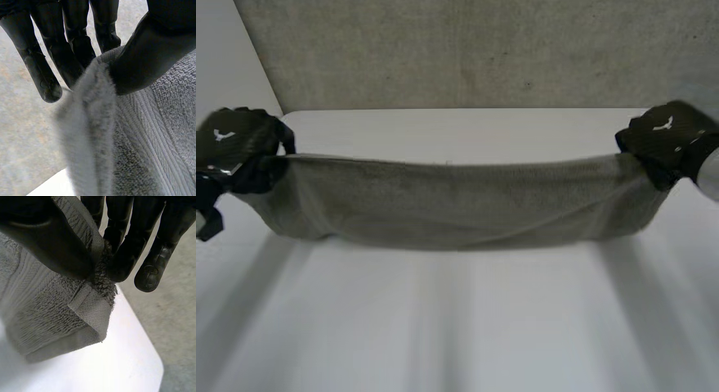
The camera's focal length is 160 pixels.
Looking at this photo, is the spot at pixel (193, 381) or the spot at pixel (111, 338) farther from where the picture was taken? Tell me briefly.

That would be the spot at pixel (193, 381).

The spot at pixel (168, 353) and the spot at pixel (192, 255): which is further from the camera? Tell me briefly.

It would be the spot at pixel (168, 353).

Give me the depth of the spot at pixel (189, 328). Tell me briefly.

61.2 centimetres.

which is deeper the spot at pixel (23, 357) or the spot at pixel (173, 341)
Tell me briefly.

I'd go with the spot at pixel (173, 341).

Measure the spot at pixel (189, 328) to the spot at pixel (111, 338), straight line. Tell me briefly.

My estimate is 33.2 centimetres.

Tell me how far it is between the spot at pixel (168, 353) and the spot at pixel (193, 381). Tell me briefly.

Best guess: 13.4 centimetres.

